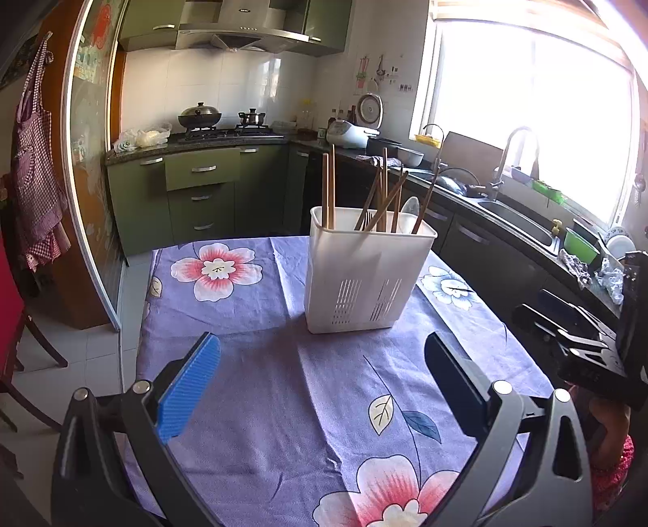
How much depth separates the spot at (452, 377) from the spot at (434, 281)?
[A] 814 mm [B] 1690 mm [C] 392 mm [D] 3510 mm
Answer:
C
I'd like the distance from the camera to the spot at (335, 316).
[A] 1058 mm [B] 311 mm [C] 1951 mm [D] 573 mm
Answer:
B
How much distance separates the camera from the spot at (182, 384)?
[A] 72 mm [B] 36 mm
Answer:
A
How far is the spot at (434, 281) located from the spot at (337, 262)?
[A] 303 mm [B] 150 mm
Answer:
A
